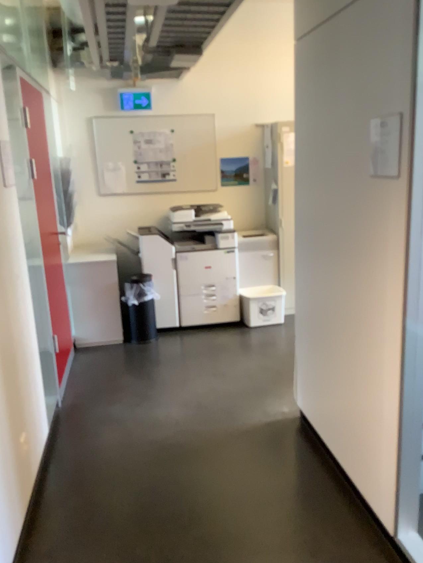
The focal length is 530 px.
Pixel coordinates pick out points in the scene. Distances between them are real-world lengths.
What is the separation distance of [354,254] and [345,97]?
2.17 ft

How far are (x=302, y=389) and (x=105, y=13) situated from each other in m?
2.32

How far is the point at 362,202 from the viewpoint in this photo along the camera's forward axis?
6.99ft

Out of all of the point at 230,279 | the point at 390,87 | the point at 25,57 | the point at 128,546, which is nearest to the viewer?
the point at 390,87

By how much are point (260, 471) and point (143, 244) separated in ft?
8.91

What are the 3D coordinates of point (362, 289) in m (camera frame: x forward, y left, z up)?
(2.19, -0.63, -0.03)

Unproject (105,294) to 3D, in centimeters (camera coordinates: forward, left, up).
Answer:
(462, 93, -12)

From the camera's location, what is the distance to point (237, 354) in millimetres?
4278

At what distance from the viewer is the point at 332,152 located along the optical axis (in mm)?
2406

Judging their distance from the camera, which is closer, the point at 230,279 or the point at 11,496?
the point at 11,496

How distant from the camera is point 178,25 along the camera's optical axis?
295 cm

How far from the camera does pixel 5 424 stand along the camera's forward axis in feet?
6.87

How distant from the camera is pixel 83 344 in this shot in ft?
15.3

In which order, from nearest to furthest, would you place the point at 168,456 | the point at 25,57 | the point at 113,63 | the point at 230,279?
1. the point at 168,456
2. the point at 25,57
3. the point at 113,63
4. the point at 230,279

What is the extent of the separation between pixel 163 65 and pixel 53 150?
3.62 feet

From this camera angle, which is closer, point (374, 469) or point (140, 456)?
point (374, 469)

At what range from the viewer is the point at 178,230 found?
4.88 metres

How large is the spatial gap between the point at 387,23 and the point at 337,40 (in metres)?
0.47

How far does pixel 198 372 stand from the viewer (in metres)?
3.97

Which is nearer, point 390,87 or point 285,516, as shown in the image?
point 390,87

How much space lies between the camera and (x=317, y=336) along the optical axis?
281cm

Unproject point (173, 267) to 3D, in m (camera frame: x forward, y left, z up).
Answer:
(4.88, 0.36, 0.13)

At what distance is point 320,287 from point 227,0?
58.4 inches
